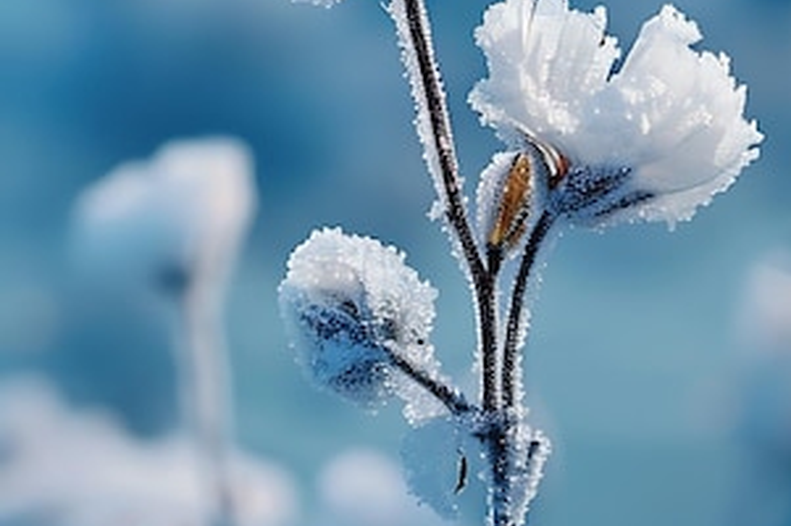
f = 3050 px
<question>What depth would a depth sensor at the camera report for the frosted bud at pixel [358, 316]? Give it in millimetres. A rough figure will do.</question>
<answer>Approx. 275 mm</answer>
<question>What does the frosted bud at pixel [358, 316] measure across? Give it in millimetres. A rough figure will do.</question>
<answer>Approx. 13 mm</answer>
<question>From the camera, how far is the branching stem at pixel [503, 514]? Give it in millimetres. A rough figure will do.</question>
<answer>Approx. 275 mm</answer>
